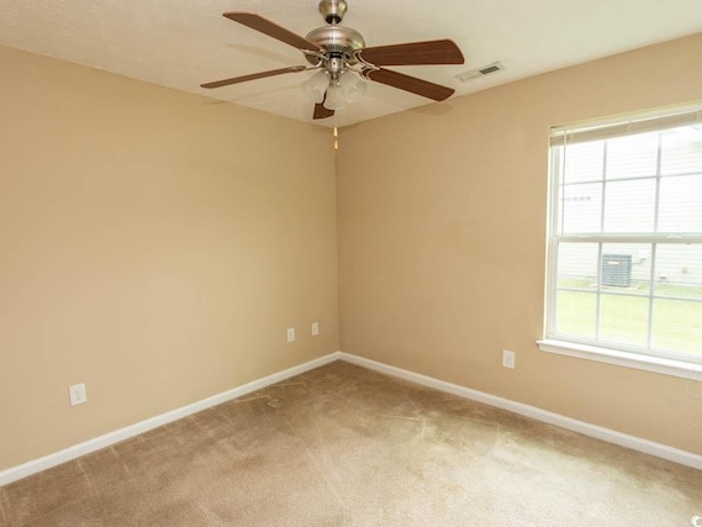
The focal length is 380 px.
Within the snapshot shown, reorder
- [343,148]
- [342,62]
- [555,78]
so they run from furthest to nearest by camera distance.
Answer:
[343,148]
[555,78]
[342,62]

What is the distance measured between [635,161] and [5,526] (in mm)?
3864

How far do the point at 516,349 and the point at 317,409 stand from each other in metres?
1.54

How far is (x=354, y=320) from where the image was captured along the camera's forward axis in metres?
3.88

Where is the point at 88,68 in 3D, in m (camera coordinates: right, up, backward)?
(-1.58, 1.17, -2.28)

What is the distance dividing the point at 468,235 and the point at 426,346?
1.02 metres

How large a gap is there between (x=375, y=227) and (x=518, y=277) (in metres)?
1.34

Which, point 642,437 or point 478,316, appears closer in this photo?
point 642,437

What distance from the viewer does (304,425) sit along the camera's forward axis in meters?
2.70

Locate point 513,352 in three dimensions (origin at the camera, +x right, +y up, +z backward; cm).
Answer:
(119, -65, -283)

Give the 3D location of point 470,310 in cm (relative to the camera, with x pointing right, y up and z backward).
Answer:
(93, -37, -303)

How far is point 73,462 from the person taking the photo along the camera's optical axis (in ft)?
7.50

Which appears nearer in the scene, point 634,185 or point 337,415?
point 634,185

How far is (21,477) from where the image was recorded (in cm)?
214

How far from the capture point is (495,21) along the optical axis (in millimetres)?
1902

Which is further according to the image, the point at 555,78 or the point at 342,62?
the point at 555,78

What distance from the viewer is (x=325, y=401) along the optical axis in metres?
3.05

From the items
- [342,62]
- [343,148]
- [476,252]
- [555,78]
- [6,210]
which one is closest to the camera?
[342,62]

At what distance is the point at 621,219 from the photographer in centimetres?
240

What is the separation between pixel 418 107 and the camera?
10.3 ft

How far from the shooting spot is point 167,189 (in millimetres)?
2672

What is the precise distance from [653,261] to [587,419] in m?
1.08

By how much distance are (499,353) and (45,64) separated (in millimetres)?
3443
